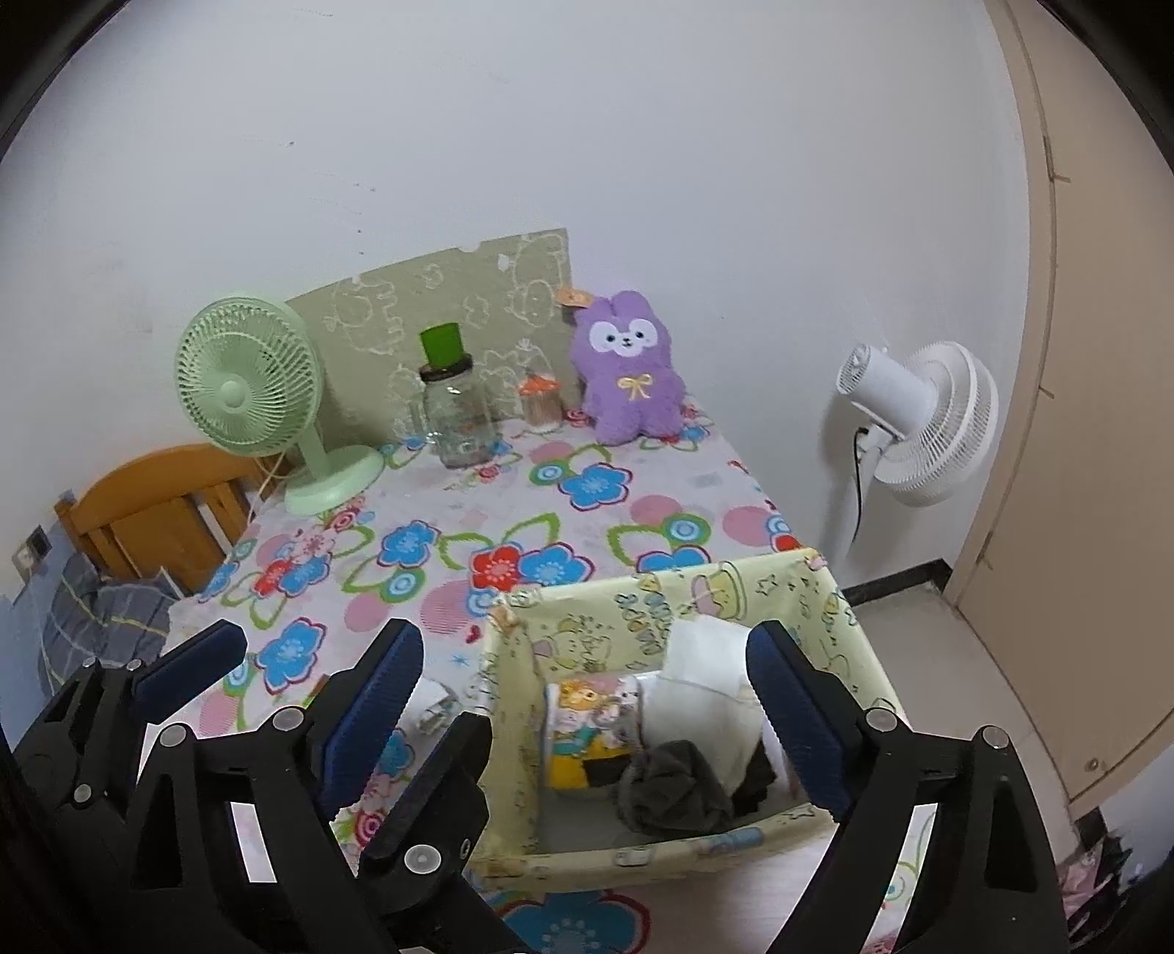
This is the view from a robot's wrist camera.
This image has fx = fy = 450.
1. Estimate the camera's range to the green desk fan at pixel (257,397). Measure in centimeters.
Close to 41.6 centimeters.
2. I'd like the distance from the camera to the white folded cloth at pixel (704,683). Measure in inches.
Around 8.5 inches.
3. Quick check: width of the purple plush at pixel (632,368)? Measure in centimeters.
13.2 centimeters wide.
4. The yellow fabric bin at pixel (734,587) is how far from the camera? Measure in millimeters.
About 251 millimeters.
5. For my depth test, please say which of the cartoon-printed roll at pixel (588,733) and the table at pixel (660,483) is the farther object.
It would be the table.
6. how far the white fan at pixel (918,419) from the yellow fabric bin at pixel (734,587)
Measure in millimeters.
roughly 556 millimeters
